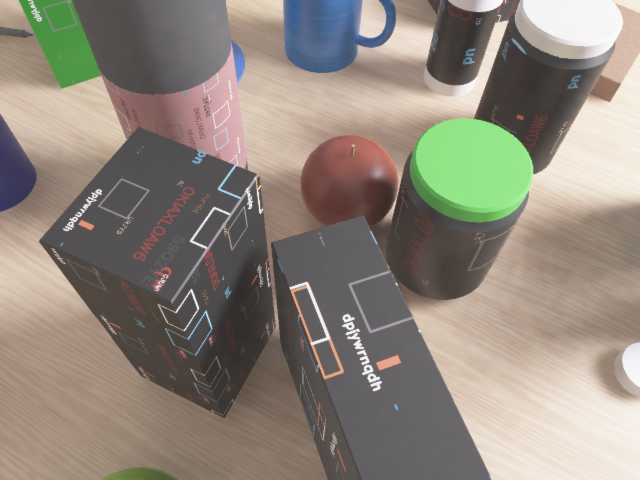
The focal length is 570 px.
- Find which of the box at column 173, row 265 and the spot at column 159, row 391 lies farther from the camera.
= spot at column 159, row 391
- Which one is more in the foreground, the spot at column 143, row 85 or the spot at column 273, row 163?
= spot at column 143, row 85
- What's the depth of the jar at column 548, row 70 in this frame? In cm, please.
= 41.4
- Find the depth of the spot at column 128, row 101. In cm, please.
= 36.2
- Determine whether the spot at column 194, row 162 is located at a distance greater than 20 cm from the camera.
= Yes.
